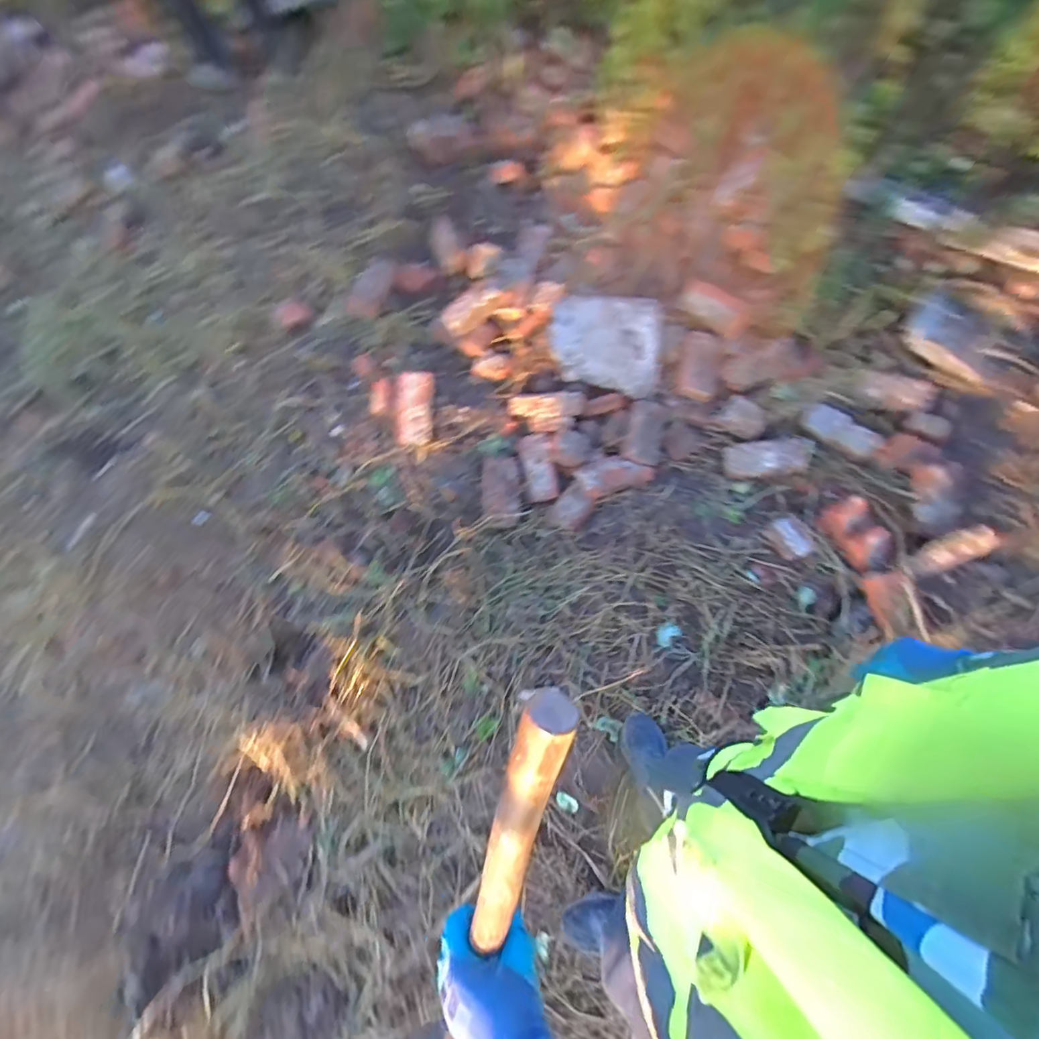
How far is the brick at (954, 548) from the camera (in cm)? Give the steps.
Endpoints: (905, 570), (1000, 533)
Physical size ≈ 29.9 cm
Apparent size = √((1000 - 905)² + (570 - 533)²) = 102 px
Focal length ≈ 480 px
Distance = focal length · physical size / apparent size = 480 · 29.9 / 102 = 140.7 cm
